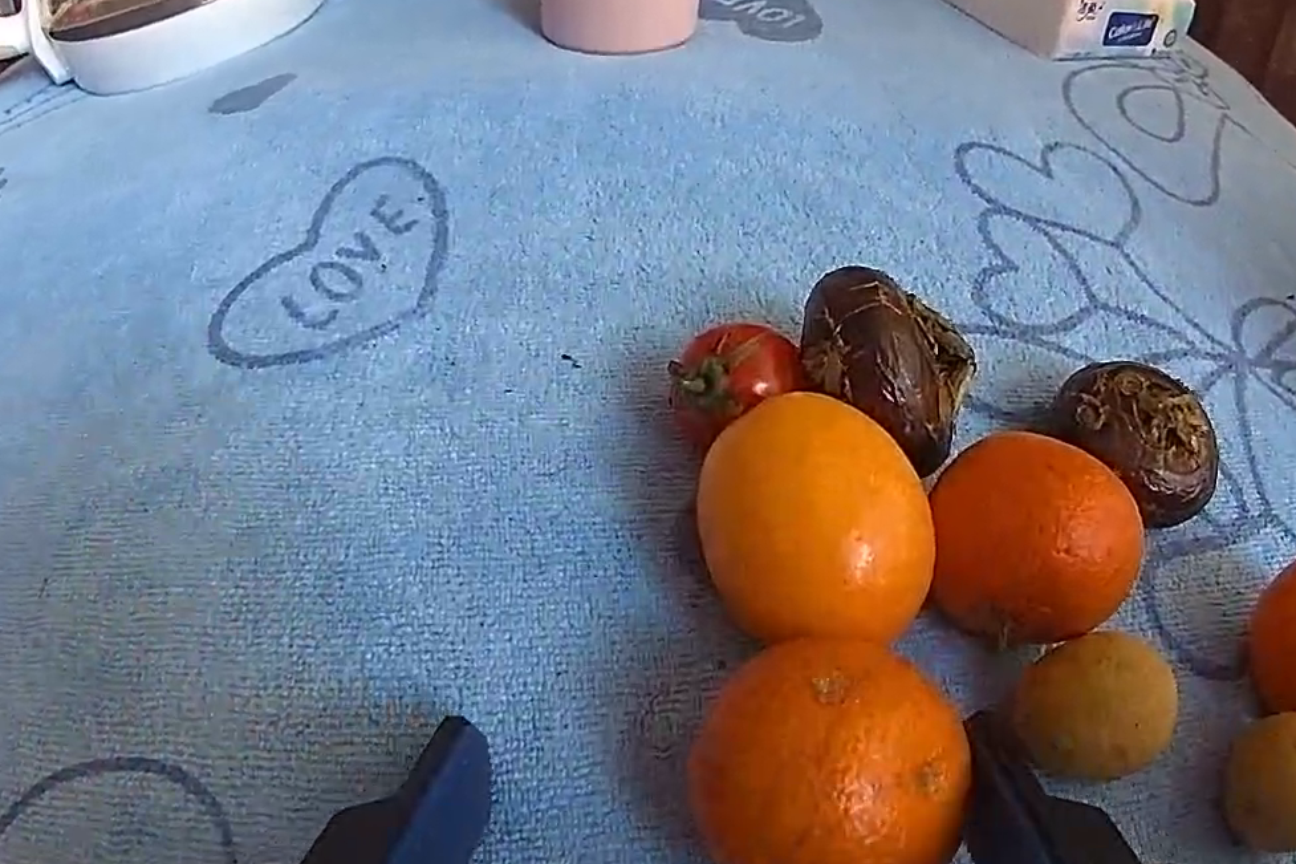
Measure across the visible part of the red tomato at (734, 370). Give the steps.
True span ≈ 2.4 cm
Edges: (673, 408), (788, 338)
Apparent span = √((788 - 673)² + (408 - 338)²) = 135 px
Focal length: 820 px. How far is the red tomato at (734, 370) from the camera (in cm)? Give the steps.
Depth = focal length · true span / apparent span = 820 · 2.4 / 135 = 14.6 cm
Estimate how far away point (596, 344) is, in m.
0.173
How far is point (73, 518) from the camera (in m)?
0.130
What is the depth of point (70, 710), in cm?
10.8
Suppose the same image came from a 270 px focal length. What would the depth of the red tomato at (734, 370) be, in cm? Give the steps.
Depth = focal length · true span / apparent span = 270 · 2.4 / 135 = 4.8 cm
